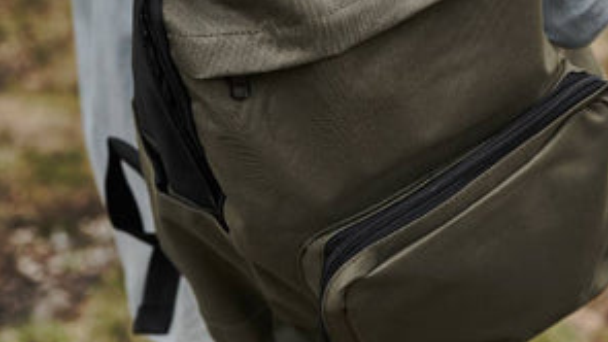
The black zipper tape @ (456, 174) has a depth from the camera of 114 cm.
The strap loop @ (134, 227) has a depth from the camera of 133 cm.
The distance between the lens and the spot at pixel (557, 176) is 118 cm.
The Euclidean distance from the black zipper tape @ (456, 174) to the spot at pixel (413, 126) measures 5 cm.
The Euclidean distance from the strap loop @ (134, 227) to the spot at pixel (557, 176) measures 32 cm.
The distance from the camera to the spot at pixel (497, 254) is 117 cm.
